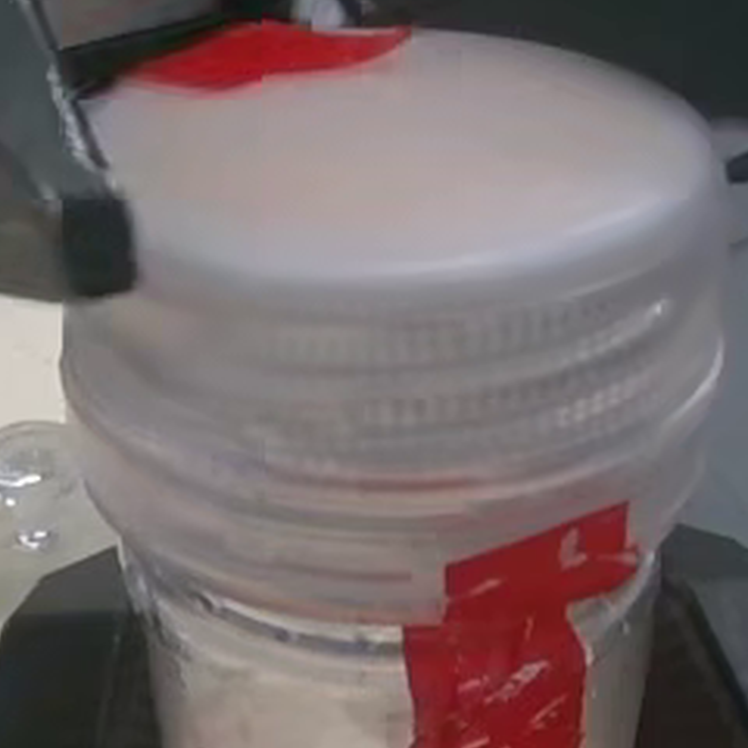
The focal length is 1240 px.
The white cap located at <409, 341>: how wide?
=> 3.3 centimetres
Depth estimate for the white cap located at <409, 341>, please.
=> 5.6 centimetres
